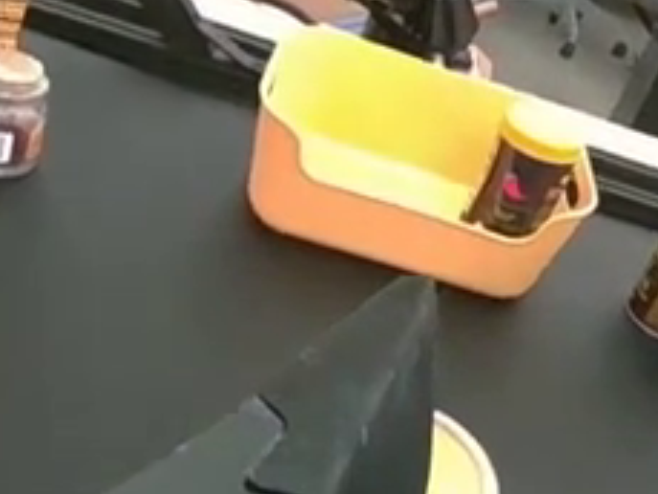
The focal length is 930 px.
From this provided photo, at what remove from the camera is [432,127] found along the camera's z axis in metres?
0.638

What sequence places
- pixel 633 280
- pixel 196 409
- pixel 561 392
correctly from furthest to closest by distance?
1. pixel 633 280
2. pixel 561 392
3. pixel 196 409

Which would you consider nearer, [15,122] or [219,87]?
[15,122]

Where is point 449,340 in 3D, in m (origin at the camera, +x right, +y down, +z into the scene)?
(0.068, 0.051, 0.519)

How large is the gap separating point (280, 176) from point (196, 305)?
0.089m

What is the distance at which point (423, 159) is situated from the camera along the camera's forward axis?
0.650 m

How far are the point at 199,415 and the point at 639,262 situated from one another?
36.2cm

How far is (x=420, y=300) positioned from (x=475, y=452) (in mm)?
206

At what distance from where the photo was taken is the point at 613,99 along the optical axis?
3.299 metres

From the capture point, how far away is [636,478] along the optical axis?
0.470 m

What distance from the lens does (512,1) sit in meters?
3.874

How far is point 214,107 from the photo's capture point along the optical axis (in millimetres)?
647

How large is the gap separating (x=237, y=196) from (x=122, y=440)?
0.662 ft

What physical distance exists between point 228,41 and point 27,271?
26.3 cm

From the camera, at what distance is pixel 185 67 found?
0.664m

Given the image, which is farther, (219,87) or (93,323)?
(219,87)

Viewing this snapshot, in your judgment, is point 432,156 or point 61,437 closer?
point 61,437

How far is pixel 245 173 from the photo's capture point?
59.5cm

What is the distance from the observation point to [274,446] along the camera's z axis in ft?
0.222

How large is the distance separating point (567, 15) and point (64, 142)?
11.567 feet

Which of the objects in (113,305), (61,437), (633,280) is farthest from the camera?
(633,280)

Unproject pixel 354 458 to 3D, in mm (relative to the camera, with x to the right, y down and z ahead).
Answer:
(2, 15, 70)

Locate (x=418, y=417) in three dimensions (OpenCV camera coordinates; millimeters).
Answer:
(9, 17, 97)
